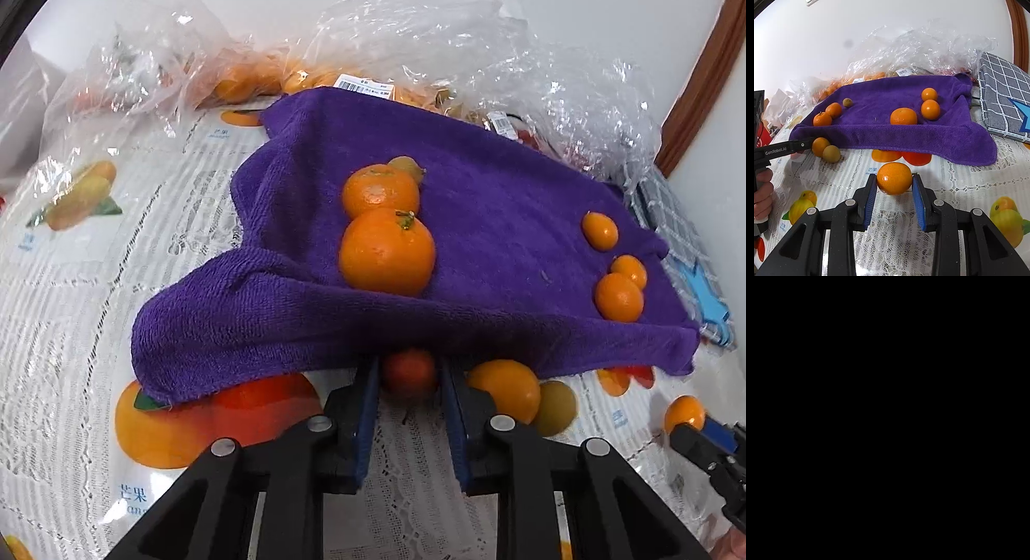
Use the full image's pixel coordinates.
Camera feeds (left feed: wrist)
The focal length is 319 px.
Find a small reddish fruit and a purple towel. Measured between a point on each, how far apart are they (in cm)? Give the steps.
Small reddish fruit: pixel (409, 372), depth ≈ 11.0 cm
Purple towel: pixel (498, 192), depth ≈ 25.7 cm
Difference across the image ≈ 13.2 cm
Depth difference = 25.7 - 11.0 = 14.7 cm
Total distance = √(difference across the image² + depth difference²) = √(13.2² + 14.7²) = 19.8 cm
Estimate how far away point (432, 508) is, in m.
0.097
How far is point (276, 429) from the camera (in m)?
0.098
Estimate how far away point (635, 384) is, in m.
0.176
